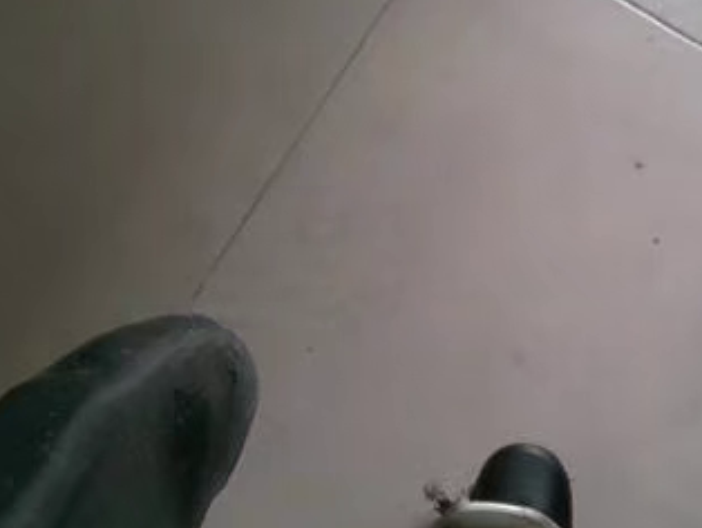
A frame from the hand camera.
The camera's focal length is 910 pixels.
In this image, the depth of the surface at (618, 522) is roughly 60.5 centimetres.
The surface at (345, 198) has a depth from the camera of 66.7 centimetres.
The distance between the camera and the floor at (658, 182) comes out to 61.8 centimetres.
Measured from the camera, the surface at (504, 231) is 63.7 centimetres away.
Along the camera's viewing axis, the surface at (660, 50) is 62.4 centimetres out.
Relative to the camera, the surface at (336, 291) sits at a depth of 66.2 centimetres.
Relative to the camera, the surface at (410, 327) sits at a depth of 64.7 centimetres.
